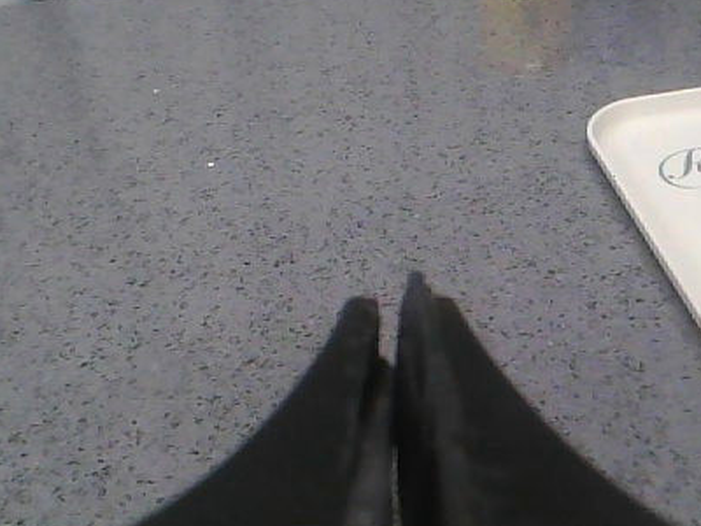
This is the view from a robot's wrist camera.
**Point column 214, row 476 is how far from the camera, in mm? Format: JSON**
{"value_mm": 78}

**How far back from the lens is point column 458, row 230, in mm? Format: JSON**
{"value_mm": 397}

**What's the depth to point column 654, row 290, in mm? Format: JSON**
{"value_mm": 353}

